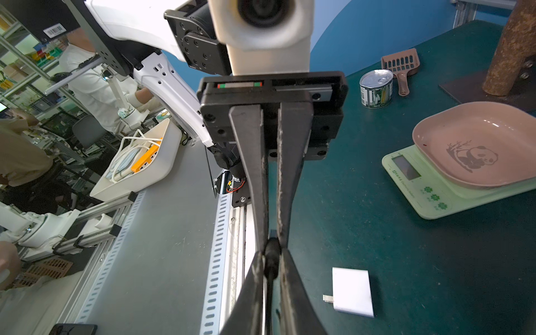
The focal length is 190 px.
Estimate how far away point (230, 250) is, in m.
0.422
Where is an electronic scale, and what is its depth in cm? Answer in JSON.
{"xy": [438, 198], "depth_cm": 30.6}
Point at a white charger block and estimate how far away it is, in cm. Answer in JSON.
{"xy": [352, 298], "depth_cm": 26.8}
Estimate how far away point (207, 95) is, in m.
0.121
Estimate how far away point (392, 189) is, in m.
0.363
